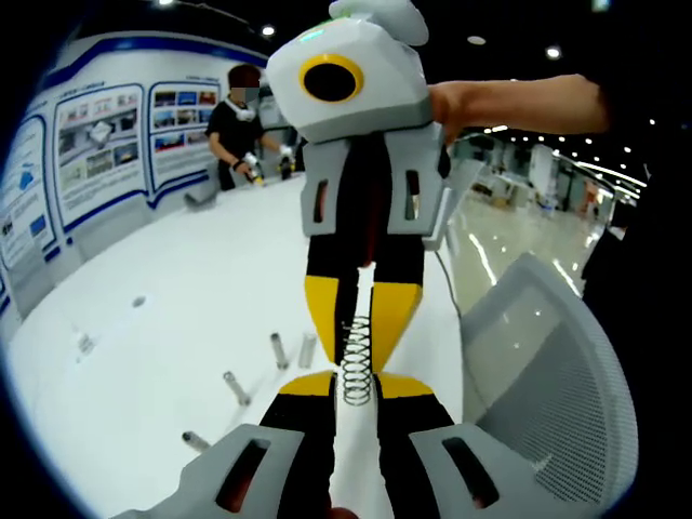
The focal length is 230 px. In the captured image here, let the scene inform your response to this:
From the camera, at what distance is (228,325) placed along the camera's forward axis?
0.314 metres

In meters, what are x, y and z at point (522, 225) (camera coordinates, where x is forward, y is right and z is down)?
(3.316, 3.178, -0.732)

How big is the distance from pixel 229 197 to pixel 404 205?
118.8cm

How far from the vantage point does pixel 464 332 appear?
13.10 inches

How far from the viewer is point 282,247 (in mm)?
557

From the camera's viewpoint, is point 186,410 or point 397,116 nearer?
point 397,116

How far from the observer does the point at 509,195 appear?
13.224ft

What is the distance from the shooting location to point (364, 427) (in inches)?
7.88

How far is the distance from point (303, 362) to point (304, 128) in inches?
10.19

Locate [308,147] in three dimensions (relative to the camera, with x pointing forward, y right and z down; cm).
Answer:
(12.7, -2.6, -7.3)

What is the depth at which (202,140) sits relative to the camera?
6.015 ft

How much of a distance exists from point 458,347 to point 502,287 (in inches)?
4.41

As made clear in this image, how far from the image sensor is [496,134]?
14.795 ft

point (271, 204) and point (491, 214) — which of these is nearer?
point (271, 204)

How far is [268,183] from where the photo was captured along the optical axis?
4.366 feet

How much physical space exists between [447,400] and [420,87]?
0.975ft

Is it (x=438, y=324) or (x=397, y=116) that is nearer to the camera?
(x=397, y=116)
